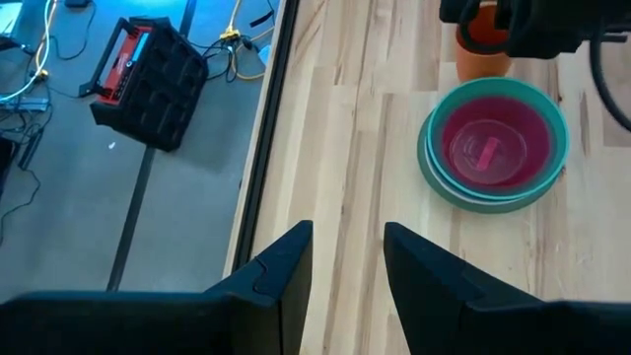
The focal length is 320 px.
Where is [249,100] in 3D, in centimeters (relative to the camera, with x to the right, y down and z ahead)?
(-34.2, -39.9, 159.1)

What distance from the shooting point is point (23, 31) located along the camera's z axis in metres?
2.210

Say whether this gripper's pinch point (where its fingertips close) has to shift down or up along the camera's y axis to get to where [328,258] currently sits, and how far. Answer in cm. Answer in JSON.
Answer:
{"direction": "down", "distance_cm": 10.4}

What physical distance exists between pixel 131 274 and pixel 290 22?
1391 millimetres

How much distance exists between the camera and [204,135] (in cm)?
159.3

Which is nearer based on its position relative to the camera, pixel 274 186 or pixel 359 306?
pixel 359 306

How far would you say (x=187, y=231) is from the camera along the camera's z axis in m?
1.465

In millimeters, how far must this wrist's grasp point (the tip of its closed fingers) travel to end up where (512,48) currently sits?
306

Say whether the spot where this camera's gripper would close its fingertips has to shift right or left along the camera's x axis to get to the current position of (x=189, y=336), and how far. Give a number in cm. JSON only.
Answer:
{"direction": "left", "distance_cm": 2.4}

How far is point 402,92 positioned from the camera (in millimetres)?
541

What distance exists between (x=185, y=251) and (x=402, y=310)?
4.965 ft

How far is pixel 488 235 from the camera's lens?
17.68 inches

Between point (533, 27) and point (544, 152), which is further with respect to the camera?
point (544, 152)

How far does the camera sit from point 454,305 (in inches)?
2.40

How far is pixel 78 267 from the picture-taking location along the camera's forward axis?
1562 millimetres

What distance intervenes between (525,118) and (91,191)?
1.947 m

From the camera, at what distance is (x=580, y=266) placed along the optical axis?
412 mm

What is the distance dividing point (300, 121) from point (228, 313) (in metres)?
0.554

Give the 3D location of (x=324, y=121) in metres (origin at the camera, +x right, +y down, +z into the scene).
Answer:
(0.011, -0.102, 0.563)

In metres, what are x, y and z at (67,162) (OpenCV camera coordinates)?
(-1.413, -0.100, 1.776)

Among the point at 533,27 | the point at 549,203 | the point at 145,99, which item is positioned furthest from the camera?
the point at 145,99

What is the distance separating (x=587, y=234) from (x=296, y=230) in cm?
49.1

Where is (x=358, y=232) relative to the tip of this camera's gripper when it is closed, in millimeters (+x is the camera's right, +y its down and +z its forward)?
(52, 62, 387)

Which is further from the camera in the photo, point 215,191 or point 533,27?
point 215,191

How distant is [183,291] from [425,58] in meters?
1.335

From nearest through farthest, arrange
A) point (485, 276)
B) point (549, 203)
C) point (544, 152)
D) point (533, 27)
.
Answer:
point (485, 276), point (533, 27), point (544, 152), point (549, 203)

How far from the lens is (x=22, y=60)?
212.0cm
